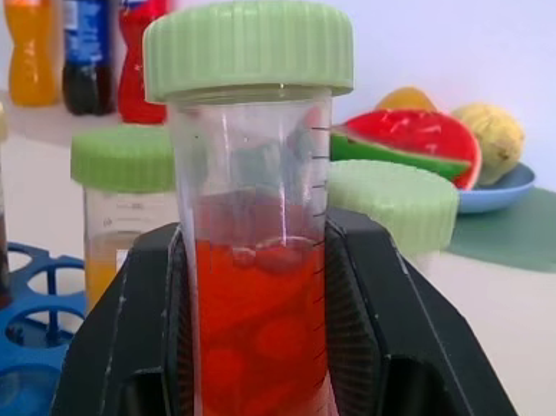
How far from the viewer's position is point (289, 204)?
0.276 ft

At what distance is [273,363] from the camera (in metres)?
0.09

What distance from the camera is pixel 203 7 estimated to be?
0.251ft

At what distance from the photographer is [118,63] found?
28.90 inches

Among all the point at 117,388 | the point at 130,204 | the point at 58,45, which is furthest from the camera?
the point at 58,45

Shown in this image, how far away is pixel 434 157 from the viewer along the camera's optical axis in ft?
1.48

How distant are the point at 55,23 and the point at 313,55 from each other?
2.524ft

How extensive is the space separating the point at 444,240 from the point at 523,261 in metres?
0.33

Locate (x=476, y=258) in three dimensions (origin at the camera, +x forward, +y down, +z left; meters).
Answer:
(0.418, 0.036, -0.138)

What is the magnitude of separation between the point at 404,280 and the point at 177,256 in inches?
1.34

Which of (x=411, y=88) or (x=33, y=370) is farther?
(x=411, y=88)

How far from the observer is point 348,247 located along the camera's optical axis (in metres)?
0.09

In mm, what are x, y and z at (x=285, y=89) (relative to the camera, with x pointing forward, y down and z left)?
(80, -16, -1)

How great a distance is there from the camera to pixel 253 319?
8.7 centimetres

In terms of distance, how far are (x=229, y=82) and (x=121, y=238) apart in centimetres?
8.8

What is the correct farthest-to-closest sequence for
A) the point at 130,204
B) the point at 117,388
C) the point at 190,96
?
1. the point at 130,204
2. the point at 190,96
3. the point at 117,388

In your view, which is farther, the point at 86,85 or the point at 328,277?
the point at 86,85

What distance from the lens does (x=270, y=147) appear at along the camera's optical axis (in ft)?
0.27

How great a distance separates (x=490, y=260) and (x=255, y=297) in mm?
364

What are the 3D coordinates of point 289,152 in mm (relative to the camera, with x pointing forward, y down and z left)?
(82, -8, -1)

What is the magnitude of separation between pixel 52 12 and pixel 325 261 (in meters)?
0.77

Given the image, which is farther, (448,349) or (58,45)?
(58,45)

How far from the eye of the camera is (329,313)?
0.09 metres
